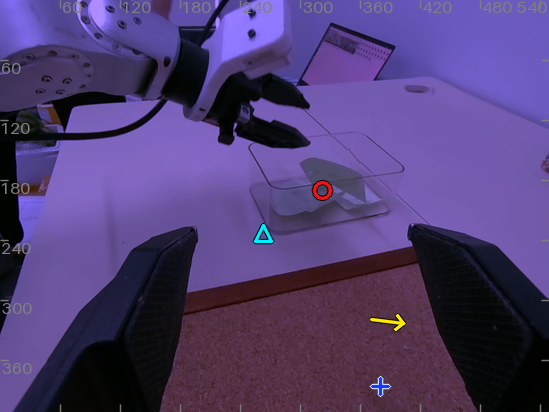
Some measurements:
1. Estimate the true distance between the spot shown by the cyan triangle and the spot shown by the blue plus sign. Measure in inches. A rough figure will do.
7 inches
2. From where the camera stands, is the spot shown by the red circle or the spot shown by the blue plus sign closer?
the spot shown by the blue plus sign
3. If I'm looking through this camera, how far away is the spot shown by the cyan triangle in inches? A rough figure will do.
13 inches
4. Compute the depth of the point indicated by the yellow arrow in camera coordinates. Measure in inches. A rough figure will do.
10 inches
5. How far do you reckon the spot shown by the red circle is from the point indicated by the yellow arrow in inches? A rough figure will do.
6 inches
